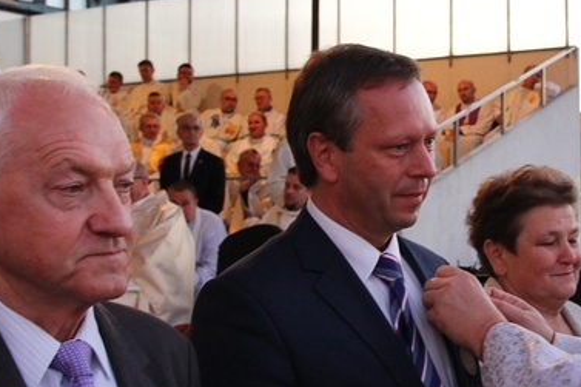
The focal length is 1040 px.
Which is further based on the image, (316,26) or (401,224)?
(316,26)

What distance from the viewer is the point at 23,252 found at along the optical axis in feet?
5.87

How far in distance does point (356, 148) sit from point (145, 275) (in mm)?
5394

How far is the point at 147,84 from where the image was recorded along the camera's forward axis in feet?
50.6

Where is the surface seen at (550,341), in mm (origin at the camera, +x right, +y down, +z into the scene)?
(602, 343, 2375)

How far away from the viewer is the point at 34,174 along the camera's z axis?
1.79 meters

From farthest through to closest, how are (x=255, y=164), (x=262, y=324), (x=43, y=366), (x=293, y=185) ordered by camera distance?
(x=255, y=164)
(x=293, y=185)
(x=262, y=324)
(x=43, y=366)

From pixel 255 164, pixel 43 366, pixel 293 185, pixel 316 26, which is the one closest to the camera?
pixel 43 366

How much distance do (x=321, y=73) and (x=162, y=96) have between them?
1345 centimetres

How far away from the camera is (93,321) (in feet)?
6.44

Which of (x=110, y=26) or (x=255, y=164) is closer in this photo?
(x=255, y=164)

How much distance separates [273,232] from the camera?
6.28m

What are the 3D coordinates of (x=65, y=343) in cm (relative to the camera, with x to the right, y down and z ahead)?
(-39, 26, 184)

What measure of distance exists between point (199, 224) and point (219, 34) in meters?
10.5

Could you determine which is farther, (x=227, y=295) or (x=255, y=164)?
(x=255, y=164)

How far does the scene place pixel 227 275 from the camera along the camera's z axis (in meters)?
2.28

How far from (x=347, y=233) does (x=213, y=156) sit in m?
8.14

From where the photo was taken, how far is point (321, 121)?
244cm

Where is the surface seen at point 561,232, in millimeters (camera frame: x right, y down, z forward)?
(840, 120, 3178)

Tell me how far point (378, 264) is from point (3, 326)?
2.95ft

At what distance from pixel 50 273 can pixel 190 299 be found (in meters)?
6.10

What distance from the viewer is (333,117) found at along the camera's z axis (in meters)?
2.42

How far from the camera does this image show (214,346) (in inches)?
88.7
